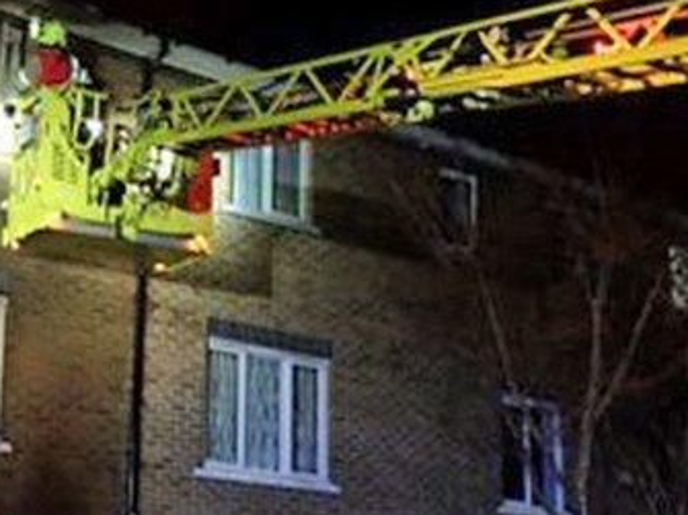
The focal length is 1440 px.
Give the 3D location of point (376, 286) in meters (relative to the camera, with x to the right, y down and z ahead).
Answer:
(0.39, 0.36, 18.14)

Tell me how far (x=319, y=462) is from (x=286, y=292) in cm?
204

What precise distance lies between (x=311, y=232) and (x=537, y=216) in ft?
14.5

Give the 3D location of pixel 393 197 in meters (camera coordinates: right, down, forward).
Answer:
(0.60, -0.76, 18.58)

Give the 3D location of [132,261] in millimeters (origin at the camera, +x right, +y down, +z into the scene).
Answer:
(-2186, 42, 14793)

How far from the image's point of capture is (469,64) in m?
12.7

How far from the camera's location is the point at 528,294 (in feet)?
66.0

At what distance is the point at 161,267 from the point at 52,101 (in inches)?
84.0

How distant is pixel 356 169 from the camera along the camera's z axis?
59.7 feet

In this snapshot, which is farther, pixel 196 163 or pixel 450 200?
pixel 450 200

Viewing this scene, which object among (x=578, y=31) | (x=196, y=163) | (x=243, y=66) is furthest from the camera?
(x=243, y=66)

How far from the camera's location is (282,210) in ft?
57.1

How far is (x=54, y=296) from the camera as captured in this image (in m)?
14.6

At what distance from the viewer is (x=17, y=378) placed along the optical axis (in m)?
14.1

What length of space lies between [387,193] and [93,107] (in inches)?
216

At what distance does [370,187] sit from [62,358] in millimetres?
5321

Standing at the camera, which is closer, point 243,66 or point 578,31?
point 578,31

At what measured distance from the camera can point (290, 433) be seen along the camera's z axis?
16904 mm

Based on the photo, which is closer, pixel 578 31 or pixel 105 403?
pixel 578 31

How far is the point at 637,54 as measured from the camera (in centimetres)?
1164

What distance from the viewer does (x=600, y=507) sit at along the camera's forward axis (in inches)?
803

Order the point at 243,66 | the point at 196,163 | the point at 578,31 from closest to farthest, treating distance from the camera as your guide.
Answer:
the point at 578,31 → the point at 196,163 → the point at 243,66

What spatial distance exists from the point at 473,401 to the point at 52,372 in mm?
6585
